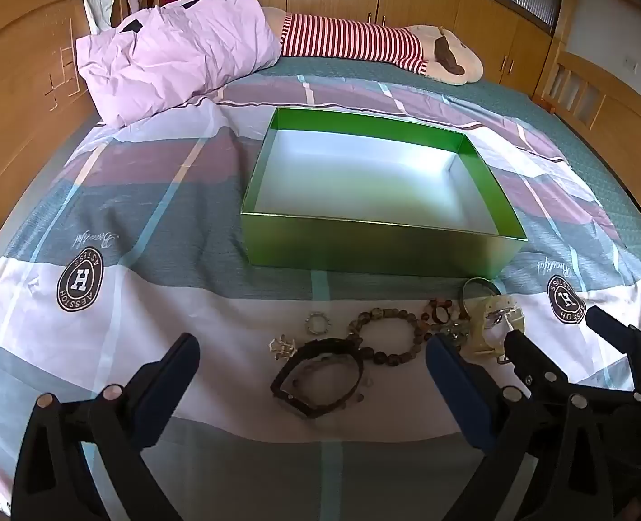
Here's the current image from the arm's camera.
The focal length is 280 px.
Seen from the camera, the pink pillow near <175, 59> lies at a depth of 42.2 cm.
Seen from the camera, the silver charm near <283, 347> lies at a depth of 21.5 cm.
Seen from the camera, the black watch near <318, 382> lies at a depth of 20.7 cm.
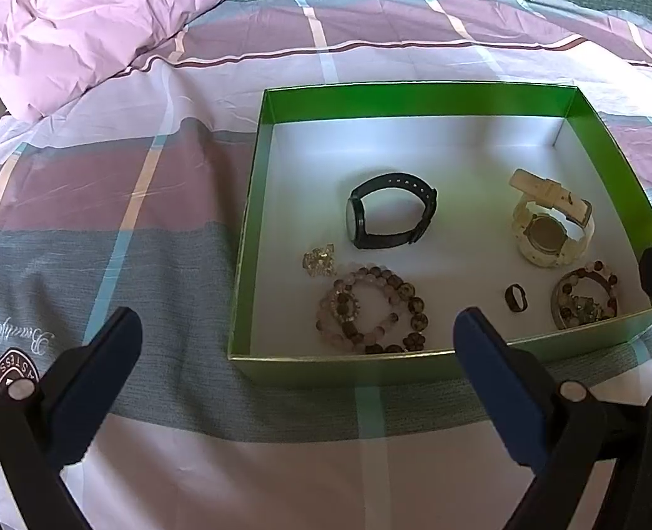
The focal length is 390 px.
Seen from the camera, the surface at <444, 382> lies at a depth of 22.8 cm.
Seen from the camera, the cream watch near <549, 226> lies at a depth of 25.6 cm.
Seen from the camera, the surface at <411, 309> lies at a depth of 25.1 cm.
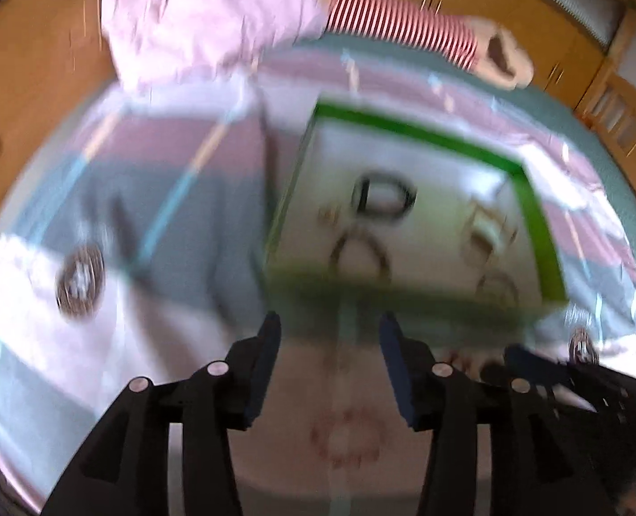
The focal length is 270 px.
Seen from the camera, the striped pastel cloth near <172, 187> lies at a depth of 27.6 cm.
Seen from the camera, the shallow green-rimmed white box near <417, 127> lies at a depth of 27.3 cm.
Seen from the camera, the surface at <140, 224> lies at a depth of 24.8 cm.
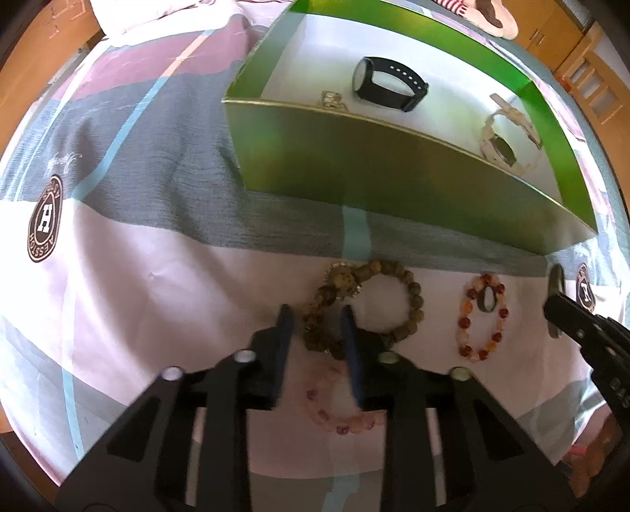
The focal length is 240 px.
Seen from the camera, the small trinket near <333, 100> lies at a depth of 15.1 cm.
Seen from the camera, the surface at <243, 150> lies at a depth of 10.0 cm.
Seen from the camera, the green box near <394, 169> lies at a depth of 10.0 cm.
